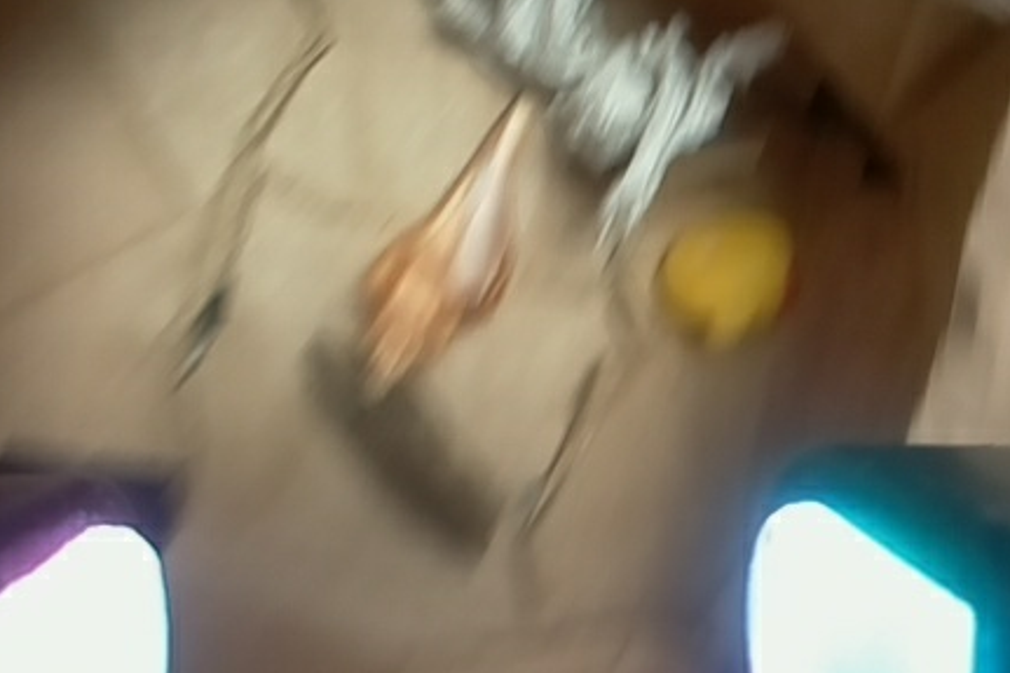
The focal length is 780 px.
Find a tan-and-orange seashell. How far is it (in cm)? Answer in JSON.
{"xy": [439, 277], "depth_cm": 18.6}
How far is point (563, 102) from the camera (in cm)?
20.4
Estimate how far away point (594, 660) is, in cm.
20.6
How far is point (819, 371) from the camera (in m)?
0.200
